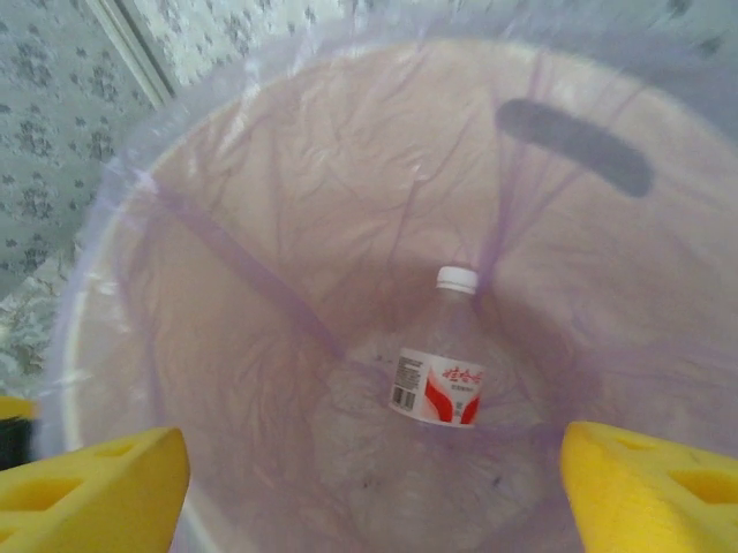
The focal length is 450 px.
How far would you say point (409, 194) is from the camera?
1.029 feet

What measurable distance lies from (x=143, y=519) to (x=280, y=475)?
0.832 ft

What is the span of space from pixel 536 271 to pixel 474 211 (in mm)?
61

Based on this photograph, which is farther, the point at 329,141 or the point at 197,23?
the point at 197,23

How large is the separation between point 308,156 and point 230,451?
176 mm

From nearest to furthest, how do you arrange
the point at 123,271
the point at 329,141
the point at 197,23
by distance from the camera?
the point at 123,271
the point at 329,141
the point at 197,23

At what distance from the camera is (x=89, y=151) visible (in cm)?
62.9

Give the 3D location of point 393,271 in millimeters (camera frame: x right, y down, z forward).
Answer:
(19, -5, 376)

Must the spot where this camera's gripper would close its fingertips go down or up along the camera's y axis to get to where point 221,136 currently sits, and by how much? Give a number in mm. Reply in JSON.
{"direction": "up", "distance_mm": 105}

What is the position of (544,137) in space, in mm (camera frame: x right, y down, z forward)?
(94, -76, 243)

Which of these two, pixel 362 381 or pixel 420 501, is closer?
pixel 420 501

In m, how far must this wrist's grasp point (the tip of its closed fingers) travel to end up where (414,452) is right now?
0.34

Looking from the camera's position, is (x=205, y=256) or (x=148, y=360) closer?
(x=148, y=360)

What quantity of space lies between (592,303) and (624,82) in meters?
0.14

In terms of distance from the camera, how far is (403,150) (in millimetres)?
285

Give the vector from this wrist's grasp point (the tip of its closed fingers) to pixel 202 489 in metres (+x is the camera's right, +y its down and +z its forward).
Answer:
(-0.078, 0.062, 0.112)

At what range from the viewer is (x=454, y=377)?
33.7 cm

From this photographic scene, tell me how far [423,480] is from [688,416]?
0.26 meters

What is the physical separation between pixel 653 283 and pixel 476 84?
0.14 m

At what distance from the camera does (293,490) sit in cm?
31.7

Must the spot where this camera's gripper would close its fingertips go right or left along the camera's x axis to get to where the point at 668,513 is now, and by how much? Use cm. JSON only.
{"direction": "right", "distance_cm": 4.0}

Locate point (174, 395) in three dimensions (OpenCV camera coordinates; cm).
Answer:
(-9.3, 5.6, 21.2)

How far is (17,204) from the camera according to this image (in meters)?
0.58

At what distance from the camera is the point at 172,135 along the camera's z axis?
20.7cm

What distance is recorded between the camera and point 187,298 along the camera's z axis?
0.749 ft

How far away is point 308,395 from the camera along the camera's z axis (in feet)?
1.35

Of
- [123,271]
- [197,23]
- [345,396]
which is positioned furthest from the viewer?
[197,23]
